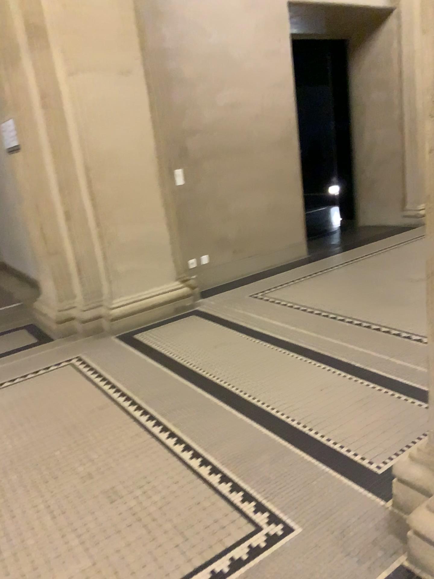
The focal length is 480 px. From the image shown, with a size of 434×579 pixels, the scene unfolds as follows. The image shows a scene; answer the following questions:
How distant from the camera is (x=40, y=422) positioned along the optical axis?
109 inches

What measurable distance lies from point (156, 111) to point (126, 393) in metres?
2.64

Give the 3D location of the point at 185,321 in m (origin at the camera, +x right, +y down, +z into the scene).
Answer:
(-0.26, 0.32, 4.09)

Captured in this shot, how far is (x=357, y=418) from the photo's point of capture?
237 centimetres

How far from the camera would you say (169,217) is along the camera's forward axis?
441cm

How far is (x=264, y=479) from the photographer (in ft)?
6.67

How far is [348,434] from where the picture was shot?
2256 millimetres

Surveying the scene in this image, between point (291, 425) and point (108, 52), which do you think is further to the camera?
point (108, 52)

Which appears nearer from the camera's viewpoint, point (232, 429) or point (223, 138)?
point (232, 429)

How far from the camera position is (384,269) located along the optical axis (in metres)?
4.70

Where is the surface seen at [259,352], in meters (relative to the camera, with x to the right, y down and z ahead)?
(0.30, 0.48, 3.30)

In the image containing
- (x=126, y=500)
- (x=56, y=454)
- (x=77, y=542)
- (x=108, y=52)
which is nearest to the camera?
(x=77, y=542)

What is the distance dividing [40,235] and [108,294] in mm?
795

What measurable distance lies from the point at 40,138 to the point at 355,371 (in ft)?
9.65

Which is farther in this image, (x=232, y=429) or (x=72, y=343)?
(x=72, y=343)

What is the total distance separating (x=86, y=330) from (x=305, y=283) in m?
2.09

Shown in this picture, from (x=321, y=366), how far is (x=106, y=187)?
7.27 ft

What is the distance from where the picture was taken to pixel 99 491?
2109 mm

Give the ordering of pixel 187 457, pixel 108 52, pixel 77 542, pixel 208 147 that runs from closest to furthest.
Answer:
pixel 77 542 → pixel 187 457 → pixel 108 52 → pixel 208 147

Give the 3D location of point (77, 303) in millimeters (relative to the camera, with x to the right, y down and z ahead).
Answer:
(-1199, 172, 4148)

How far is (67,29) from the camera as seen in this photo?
3559 mm

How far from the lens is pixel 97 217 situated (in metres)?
3.94

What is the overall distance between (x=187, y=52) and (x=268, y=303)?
2.49 m
